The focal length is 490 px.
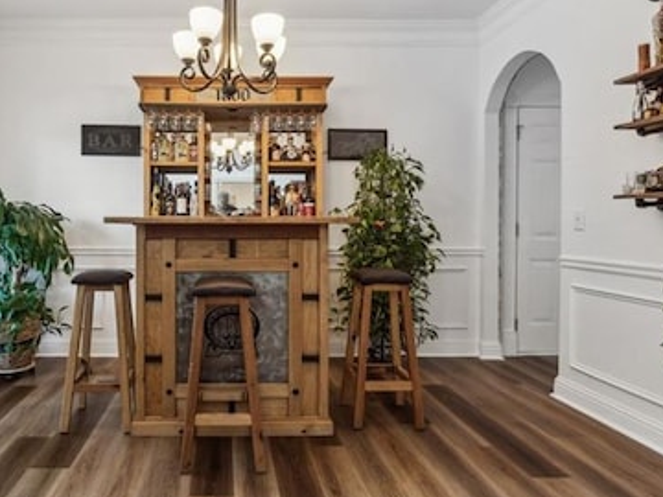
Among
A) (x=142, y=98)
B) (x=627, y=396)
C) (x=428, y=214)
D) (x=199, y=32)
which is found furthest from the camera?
(x=428, y=214)

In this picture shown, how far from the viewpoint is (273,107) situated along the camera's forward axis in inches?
145

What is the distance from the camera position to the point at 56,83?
3.60m

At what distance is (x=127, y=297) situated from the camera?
253cm

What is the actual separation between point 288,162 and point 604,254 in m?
2.05

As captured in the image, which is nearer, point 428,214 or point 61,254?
point 61,254

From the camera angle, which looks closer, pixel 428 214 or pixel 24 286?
pixel 24 286

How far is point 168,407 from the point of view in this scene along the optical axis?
2434 millimetres

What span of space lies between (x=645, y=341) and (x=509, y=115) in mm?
2139

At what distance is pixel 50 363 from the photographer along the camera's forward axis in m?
3.48

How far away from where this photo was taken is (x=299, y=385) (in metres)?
2.58

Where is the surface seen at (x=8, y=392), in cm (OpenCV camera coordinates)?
(-207, 93, 283)

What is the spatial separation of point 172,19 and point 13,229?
2.03 meters

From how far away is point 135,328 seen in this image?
2.41 m

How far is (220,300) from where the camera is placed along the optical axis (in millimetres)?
2172

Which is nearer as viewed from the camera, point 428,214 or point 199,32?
point 199,32

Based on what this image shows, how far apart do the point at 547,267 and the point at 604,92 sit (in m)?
1.70

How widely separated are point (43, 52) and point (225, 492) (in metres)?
3.56

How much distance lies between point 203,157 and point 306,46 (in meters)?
1.26

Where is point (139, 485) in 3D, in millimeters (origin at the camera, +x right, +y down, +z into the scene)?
(-809, 987, 1954)

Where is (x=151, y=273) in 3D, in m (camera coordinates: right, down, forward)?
(-0.92, 0.13, 2.38)

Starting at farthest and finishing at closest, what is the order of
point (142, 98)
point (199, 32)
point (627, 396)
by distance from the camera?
point (142, 98), point (627, 396), point (199, 32)

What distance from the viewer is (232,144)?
12.4 feet
